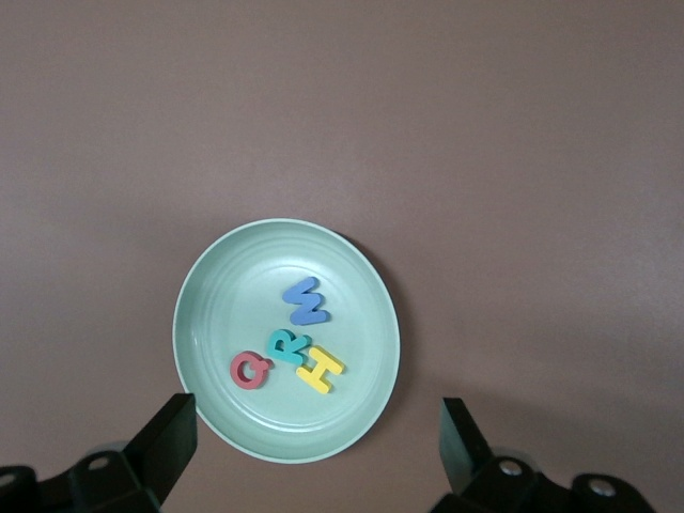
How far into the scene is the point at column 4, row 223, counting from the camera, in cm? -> Roughly 44.5 centimeters.
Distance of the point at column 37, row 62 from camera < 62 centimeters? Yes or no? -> yes
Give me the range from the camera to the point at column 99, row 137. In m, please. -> About 0.414 meters from the camera.
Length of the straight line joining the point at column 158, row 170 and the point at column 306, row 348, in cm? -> Best guess: 22.3 centimeters.
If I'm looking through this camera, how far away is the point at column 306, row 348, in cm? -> Looks like 35.2 centimeters.
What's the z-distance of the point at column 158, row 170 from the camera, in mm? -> I'd estimate 397 millimeters.
